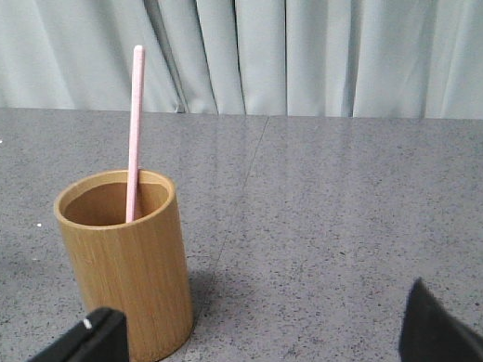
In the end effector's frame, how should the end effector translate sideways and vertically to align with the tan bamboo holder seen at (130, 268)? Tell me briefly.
Go 8.6 cm left and 7.2 cm down.

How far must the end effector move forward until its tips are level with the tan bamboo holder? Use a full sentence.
Along the tool axis, the tan bamboo holder sits beyond the tool tip by 17.5 cm.

